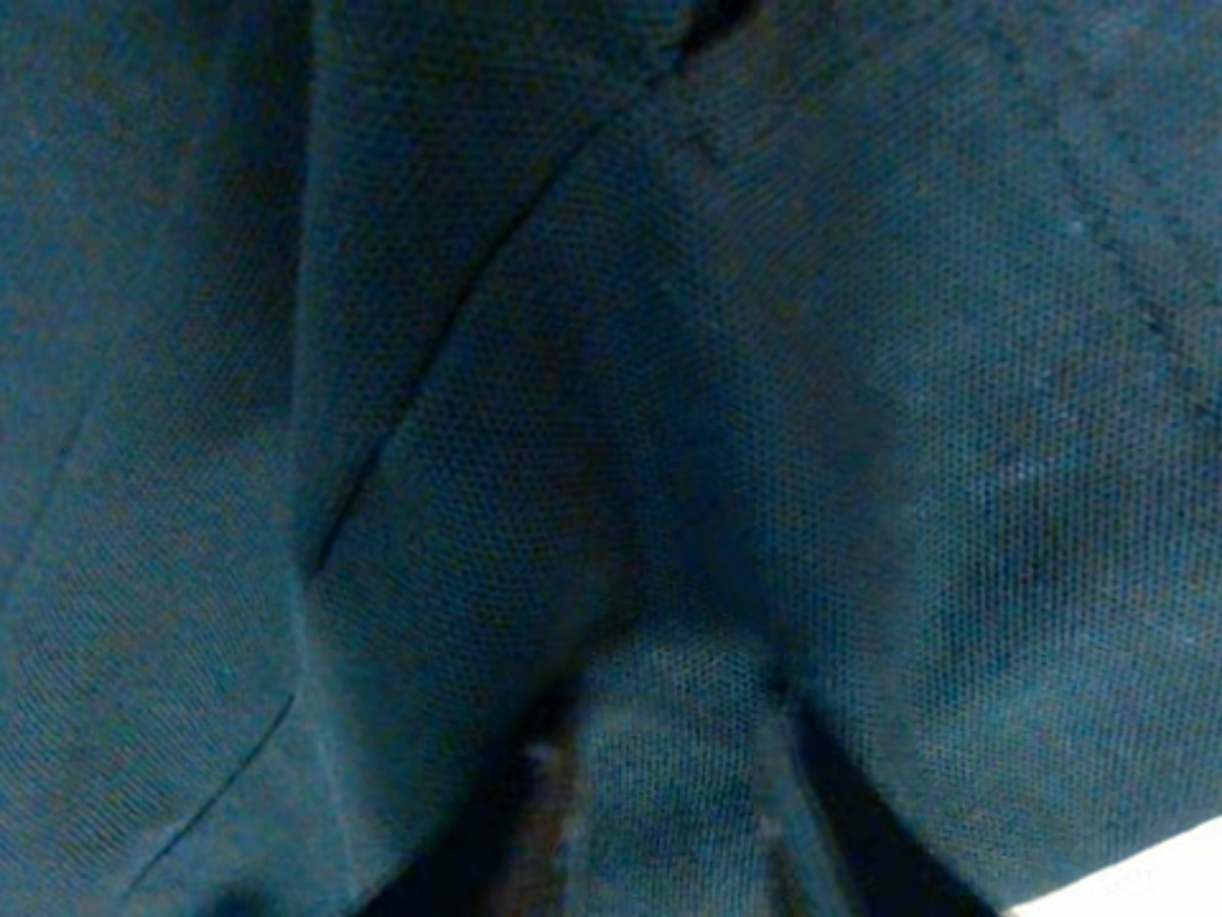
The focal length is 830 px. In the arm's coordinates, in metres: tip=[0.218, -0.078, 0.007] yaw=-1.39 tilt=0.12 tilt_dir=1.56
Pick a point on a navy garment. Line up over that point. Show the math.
Navy garment: at (800, 370)
Going straight down, the gripper lands at: (670, 716)
Error right in the picture ≈ 0.014 m
Error up in the picture ≈ 0.042 m
Picture right, in the arm's axes = (cos(yaw), sin(yaw)) = (cos(-1.39), sin(-1.39)) = (0.180, -0.984)
Picture up, in the arm's axes = (-sin(yaw), cos(yaw)) = (0.984, 0.180)
Move = error right × picture right + error up × picture up = 0.014 × (0.180, -0.984) + 0.042 × (0.984, 0.180) = (0.044, -0.006) m
New position = tip + move = (0.218, -0.078) + (0.044, -0.006) = (0.262, -0.084) m
Length of the move = √(0.044² + (-0.006)²) = 0.044 m
Already lined up (within 0.02 m)? 0.044 ≥ 0.02, so no
